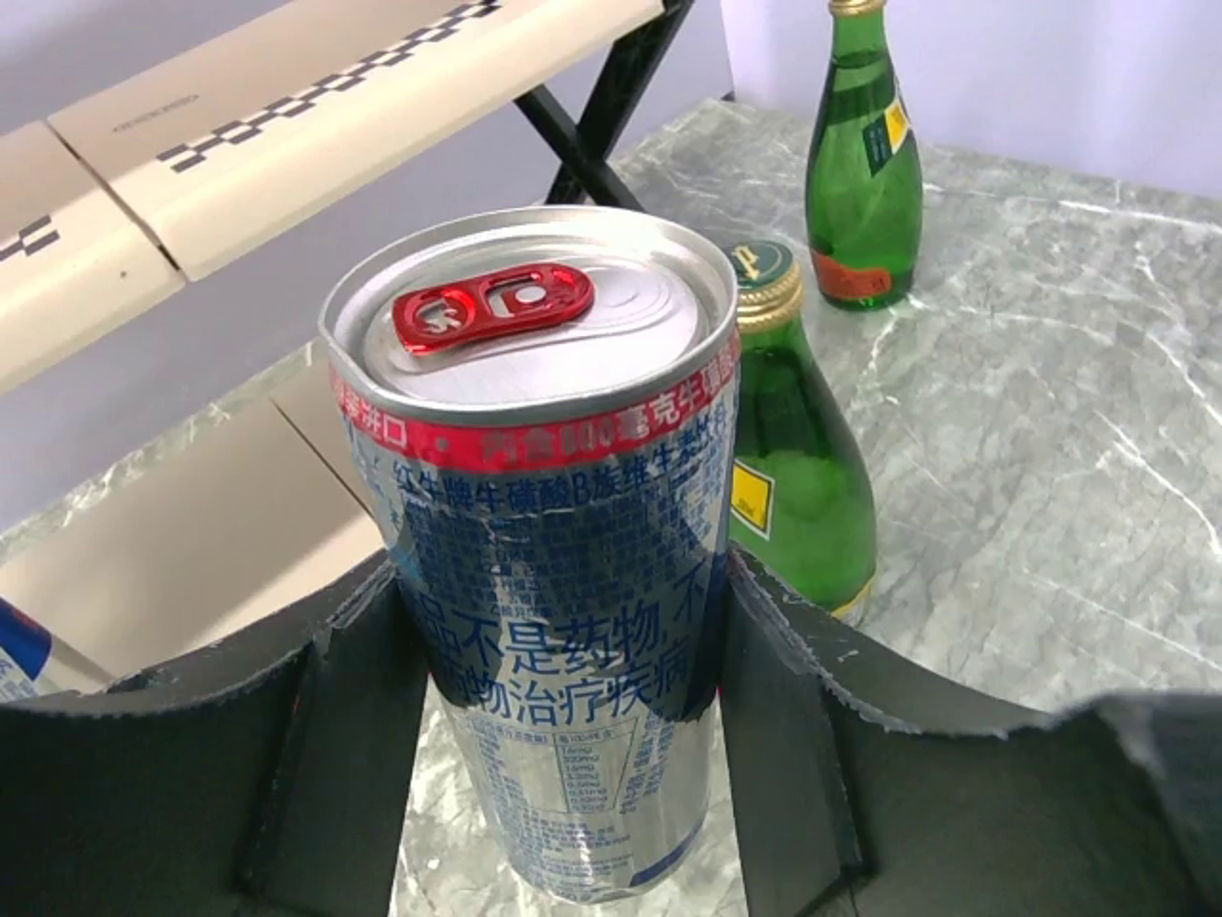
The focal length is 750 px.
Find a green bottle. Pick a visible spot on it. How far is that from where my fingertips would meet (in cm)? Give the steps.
Where the fingertips would meet: pixel (578, 552), depth ~ 14.9 cm
Green bottle: pixel (863, 167), depth ~ 41.2 cm
Ahead = object depth - fingertip depth = 41.2 - 14.9 = 26.3 cm
Right of the fingertips ~ 14.8 cm
Down from the fingertips ~ -18.2 cm
Total distance = sqrt(ahead**2 + right**2 + down**2) = sqrt(26.3**2 + 14.8**2 + (-18.2)**2) = 35.2 cm
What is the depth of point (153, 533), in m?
0.472
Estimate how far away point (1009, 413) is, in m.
0.393
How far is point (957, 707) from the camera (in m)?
0.068
